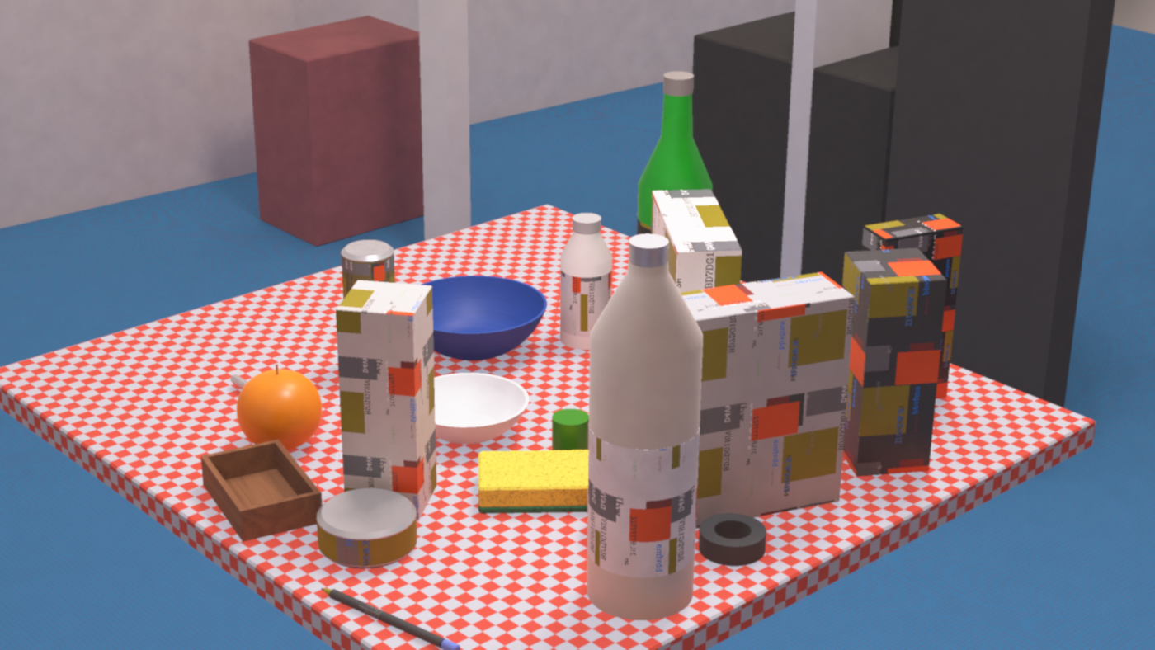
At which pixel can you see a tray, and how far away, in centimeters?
(261, 489), 170.4 centimeters

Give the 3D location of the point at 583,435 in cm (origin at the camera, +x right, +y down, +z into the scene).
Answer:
(0.6, 10.3, 174.9)

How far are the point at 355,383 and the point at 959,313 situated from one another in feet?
6.602

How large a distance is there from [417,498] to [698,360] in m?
0.331

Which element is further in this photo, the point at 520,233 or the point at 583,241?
the point at 520,233

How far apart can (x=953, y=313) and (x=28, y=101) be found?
3101 mm

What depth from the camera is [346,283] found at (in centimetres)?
189.5

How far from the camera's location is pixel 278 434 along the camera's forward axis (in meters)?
1.743

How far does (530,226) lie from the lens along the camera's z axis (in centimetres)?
233.5

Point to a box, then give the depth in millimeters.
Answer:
[388, 389], 1612 millimeters

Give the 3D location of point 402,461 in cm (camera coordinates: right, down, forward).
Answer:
(-15.3, 11.9, 163.8)

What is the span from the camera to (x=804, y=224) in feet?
12.403

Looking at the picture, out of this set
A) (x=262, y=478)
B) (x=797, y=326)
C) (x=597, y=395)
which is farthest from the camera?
(x=262, y=478)

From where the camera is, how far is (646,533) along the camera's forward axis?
1.483 meters

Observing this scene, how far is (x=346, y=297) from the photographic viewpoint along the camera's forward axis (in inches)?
63.52

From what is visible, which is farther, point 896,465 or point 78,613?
point 78,613

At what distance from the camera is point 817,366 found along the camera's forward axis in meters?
1.632

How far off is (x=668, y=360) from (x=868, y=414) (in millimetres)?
356

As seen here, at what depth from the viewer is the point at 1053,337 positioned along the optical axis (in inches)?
129.45
